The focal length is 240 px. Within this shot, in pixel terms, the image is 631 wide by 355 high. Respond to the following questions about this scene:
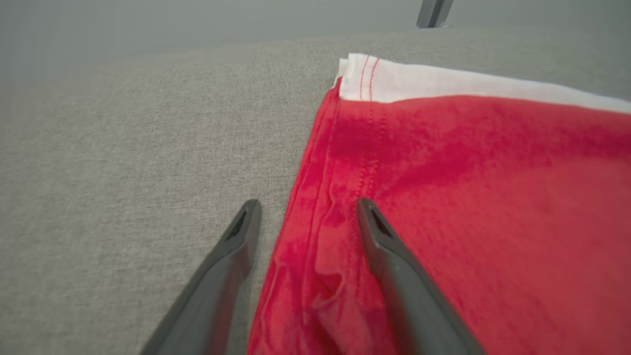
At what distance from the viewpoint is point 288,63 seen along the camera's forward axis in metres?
0.15

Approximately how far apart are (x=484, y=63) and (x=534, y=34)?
0.07 metres

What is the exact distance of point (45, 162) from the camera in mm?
113

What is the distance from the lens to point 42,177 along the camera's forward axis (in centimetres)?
10.9

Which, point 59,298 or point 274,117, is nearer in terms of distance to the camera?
point 59,298

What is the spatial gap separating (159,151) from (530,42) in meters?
0.25

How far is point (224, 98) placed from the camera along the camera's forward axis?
0.13 meters

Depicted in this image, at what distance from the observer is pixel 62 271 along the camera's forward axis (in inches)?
3.38

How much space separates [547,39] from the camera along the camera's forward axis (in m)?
0.17

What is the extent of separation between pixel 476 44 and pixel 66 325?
25.8 centimetres

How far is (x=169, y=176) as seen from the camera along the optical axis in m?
0.11

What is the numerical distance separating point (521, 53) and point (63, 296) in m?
0.27

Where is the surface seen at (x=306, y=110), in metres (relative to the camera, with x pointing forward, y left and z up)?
(0.128, 0.004, 0.042)

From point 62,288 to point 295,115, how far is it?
0.387 ft

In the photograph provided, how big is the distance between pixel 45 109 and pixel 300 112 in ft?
0.50

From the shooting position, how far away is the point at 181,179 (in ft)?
0.35

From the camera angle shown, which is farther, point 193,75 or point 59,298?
point 193,75

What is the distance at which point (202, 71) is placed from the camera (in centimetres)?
14.7

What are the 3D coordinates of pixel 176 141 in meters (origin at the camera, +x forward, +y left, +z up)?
(0.118, 0.068, 0.024)

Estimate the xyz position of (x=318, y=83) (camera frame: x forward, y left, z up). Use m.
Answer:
(0.139, -0.002, 0.061)
